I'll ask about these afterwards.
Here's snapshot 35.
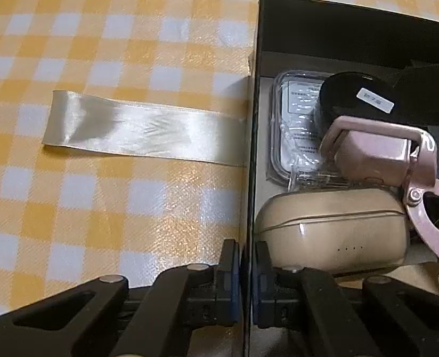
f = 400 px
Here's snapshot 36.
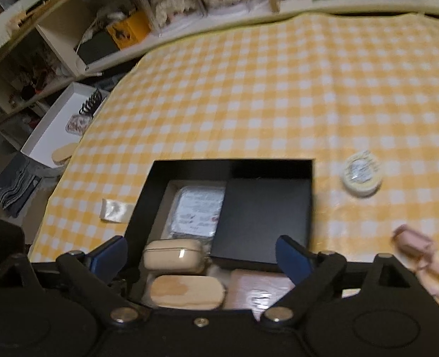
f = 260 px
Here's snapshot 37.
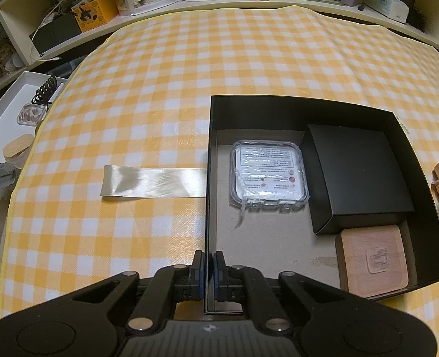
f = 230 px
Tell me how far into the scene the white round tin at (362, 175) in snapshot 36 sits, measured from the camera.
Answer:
Approximately 280 mm.
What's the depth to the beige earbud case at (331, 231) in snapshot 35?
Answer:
Approximately 165 mm.
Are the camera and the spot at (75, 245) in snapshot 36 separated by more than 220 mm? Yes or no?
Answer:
Yes.
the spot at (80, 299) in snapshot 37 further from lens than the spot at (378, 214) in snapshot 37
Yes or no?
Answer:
No.
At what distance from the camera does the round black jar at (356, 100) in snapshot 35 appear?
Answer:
Approximately 197 mm.
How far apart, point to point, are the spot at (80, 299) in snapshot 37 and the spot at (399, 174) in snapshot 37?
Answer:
Approximately 264 mm.
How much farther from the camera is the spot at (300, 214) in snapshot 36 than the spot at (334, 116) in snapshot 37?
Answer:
50 mm.
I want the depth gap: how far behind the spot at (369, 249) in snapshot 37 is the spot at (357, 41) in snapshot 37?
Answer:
Approximately 200 mm.
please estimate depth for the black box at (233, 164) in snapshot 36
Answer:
Approximately 297 mm.
